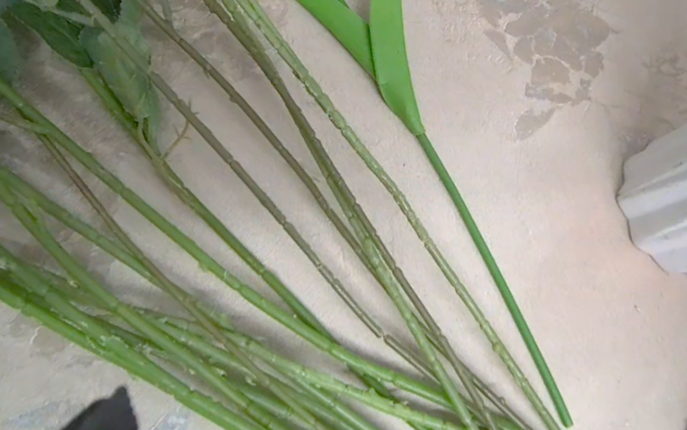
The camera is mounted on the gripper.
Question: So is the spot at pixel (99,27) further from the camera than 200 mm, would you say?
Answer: Yes

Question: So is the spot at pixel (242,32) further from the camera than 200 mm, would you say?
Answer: Yes

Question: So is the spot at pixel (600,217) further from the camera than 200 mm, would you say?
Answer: Yes

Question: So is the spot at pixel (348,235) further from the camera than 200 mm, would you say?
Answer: Yes

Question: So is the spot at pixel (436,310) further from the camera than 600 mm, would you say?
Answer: No

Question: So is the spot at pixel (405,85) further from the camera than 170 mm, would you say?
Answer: Yes

